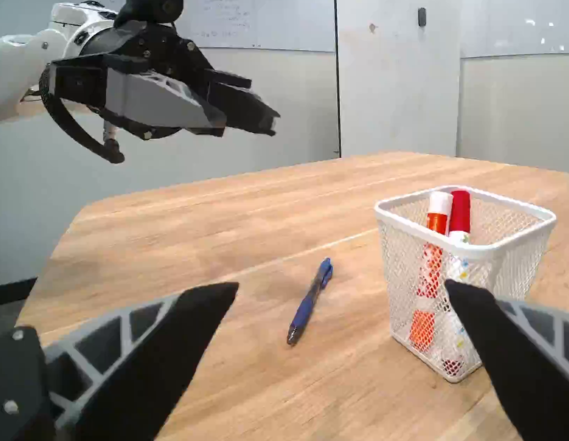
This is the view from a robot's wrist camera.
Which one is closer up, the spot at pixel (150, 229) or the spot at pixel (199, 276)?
The spot at pixel (199, 276)
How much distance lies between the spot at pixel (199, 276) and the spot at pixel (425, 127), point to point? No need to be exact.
2.5 meters
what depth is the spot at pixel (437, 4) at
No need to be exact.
2.2 meters
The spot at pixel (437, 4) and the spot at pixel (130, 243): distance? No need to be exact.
2.7 meters
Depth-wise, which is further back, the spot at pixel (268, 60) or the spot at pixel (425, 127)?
The spot at pixel (425, 127)
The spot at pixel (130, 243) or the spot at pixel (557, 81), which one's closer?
The spot at pixel (130, 243)
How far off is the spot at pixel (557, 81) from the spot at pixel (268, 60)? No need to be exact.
2.0 meters
